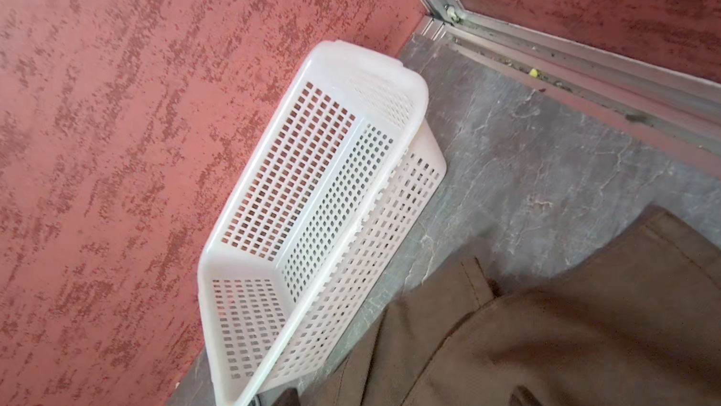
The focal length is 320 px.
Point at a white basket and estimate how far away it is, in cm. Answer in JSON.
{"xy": [346, 167], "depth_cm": 47.1}
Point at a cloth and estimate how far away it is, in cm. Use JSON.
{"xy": [699, 389], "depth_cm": 17.9}
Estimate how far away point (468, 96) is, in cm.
36.5
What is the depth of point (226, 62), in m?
0.415
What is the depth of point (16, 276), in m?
0.432
